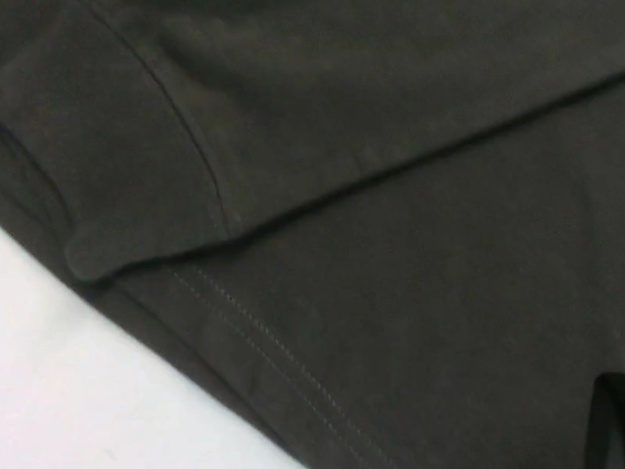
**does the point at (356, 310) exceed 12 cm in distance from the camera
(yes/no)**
Yes.

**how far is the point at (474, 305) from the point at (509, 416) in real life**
It's about 4.2 cm.

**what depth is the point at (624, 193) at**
Roughly 24.3 cm from the viewpoint.

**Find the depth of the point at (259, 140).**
It's roughly 25.8 cm from the lens.

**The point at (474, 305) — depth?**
The depth is 25.0 cm.

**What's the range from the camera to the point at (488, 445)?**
It's 24.7 cm away.

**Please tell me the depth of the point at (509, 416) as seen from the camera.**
Depth: 24.7 cm.

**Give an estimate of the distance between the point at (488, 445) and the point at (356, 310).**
Roughly 6.8 cm in a straight line.

